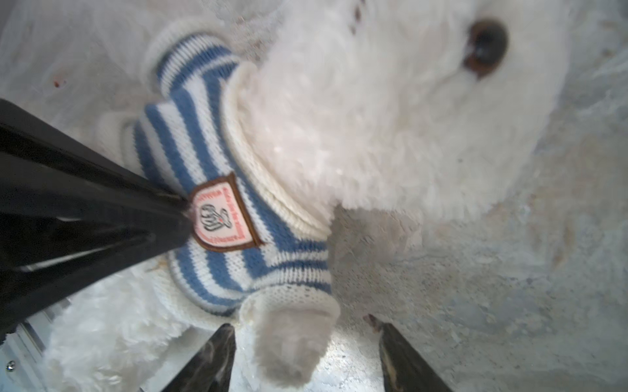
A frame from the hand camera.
### How far forward of the tool tip is the fluffy white teddy bear, along the tool axis? No need to be exact. Use a full sentence.
Only counting the approach direction, the fluffy white teddy bear is forward of the fingertip plane by 21 mm.

### What's the offset between my fingertips and the striped sleeve, per axis of my own frame? No need to be exact. Use a full sentence.
The gripper-frame move from the fingertips to the striped sleeve is 48 mm left, 104 mm up and 69 mm forward.

### In this wrist-cam shot, is the fluffy white teddy bear on the left or the right side of the fingers? Use a full sentence.
With respect to the fingers, the fluffy white teddy bear is located on the right.

### Determine, in the wrist camera frame, whether the TCP must shift up or down to point straight at the fluffy white teddy bear. Use a full sentence.
To point straight at the fluffy white teddy bear, the robot's hand shifts in its camera picture up.

